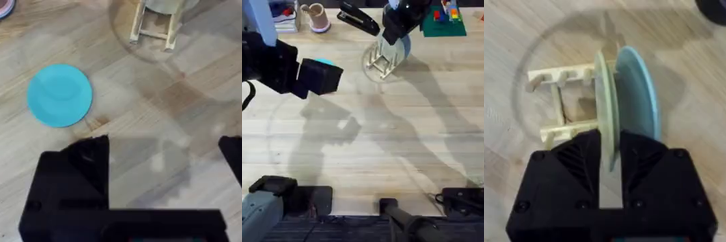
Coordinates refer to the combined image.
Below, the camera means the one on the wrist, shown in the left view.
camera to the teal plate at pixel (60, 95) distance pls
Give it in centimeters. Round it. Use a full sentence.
The teal plate at pixel (60, 95) has a depth from the camera of 44 cm.
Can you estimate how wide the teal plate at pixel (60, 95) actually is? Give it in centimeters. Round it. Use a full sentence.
The estimated width of the teal plate at pixel (60, 95) is 12 cm.
